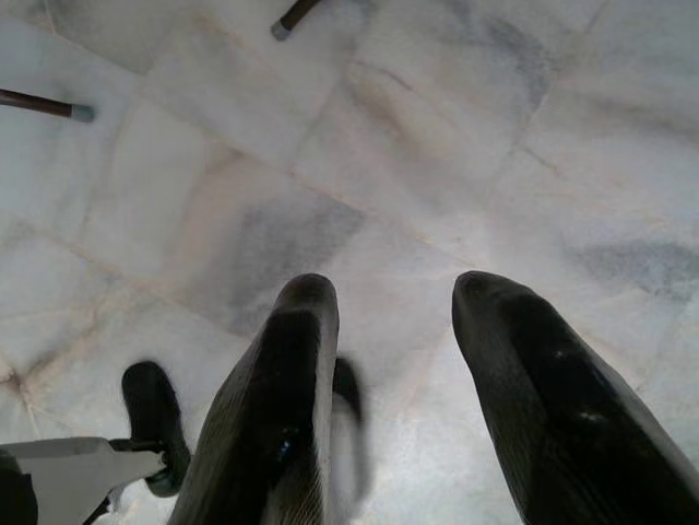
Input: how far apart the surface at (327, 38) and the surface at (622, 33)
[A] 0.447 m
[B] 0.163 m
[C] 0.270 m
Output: A
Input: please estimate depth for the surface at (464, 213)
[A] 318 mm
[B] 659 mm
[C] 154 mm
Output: B
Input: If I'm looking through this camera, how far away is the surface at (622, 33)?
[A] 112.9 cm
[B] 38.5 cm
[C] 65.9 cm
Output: C
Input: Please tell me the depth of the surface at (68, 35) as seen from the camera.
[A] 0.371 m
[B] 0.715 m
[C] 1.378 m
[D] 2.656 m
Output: B
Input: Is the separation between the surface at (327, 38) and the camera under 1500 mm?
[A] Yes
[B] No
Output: A
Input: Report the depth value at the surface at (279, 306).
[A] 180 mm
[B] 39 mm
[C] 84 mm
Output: C
